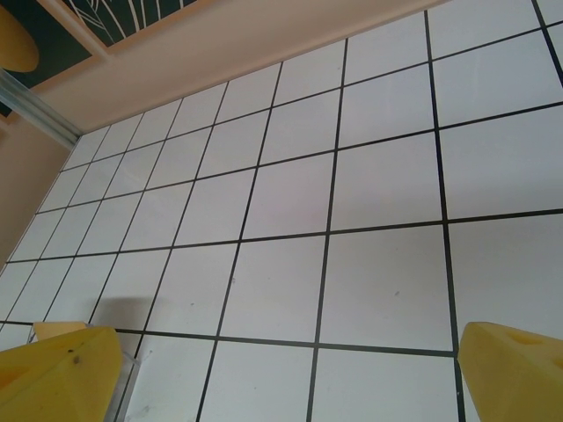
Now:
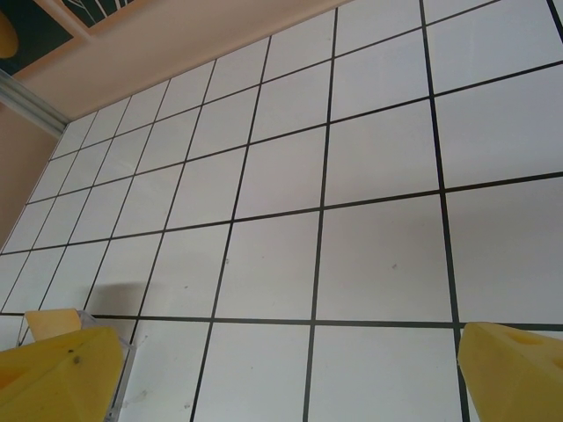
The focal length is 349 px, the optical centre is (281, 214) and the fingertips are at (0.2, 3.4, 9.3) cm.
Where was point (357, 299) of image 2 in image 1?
[360, 324]
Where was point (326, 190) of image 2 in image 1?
[333, 215]
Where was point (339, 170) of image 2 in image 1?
[346, 195]
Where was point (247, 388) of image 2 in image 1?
[250, 408]
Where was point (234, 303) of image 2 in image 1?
[239, 322]
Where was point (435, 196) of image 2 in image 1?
[438, 226]
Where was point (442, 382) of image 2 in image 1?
[442, 411]
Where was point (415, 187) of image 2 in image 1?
[419, 216]
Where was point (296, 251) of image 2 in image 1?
[301, 273]
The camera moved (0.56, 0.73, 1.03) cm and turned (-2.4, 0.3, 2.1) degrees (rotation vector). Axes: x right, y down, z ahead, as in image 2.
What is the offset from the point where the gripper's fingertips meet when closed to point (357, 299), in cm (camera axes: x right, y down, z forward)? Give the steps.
Match in image 1: (360, 324)
Lens distortion: small
With the camera's turn undone = (360, 324) rotated by (2.4, -0.3, -2.1) degrees = (361, 305)
Disparity in y = 305 - 299 = 6 px, too small to triangulate
Estimated depth ≈ 25.7 cm
Right of the camera = (x - centre x) · depth / focal length = (357 - 281) · 25.7 / 349 = 5.6 cm
Down from the camera = (y - centre y) · depth / focal length = (299 - 214) · 25.7 / 349 = 6.3 cm
Offset = (right, down, depth) - fingertips = (5.6, 6.3, 25.7) - (0.2, 3.4, 9.3) = (5.4, 2.9, 16.4) cm
Between the fingers? no
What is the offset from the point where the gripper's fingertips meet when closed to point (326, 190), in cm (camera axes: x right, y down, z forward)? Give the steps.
Match in image 1: (333, 215)
Lens distortion: small
With the camera's turn undone = (333, 215) rotated by (2.4, -0.3, -2.1) degrees = (331, 199)
Disparity in y = 199 - 190 = 9 px, too small to triangulate
Estimated depth ≈ 31.8 cm
Right of the camera = (x - centre x) · depth / focal length = (326 - 281) · 31.8 / 349 = 4.1 cm
Down from the camera = (y - centre y) · depth / focal length = (190 - 214) · 31.8 / 349 = -2.2 cm
Offset = (right, down, depth) - fingertips = (4.1, -2.2, 31.8) - (0.2, 3.4, 9.3) = (3.9, -5.6, 22.5) cm
Between the fingers? no
